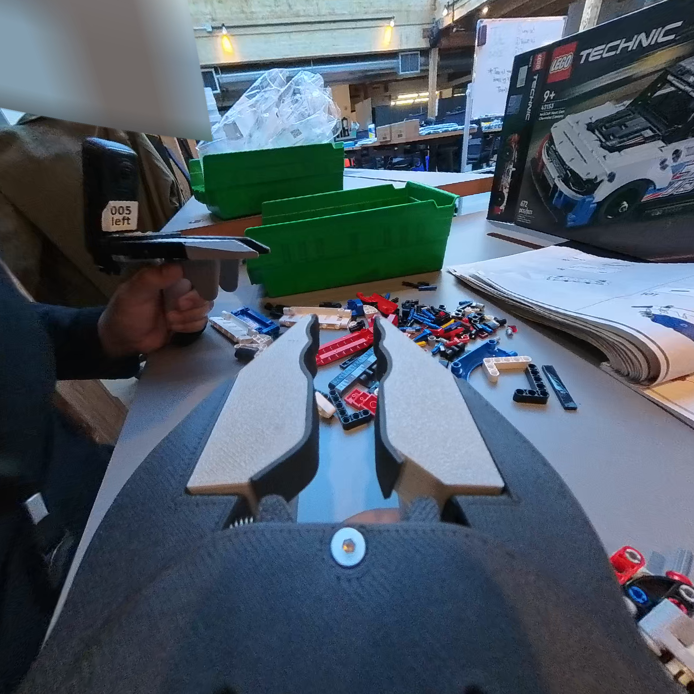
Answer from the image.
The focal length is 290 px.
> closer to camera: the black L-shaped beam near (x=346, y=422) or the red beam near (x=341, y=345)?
the black L-shaped beam
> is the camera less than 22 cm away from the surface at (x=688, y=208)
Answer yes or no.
no
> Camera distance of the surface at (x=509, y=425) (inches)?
3.1 in
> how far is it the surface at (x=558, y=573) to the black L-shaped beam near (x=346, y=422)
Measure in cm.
17.7 cm
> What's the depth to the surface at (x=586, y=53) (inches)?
15.7 in
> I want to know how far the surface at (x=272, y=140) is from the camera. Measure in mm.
534 mm
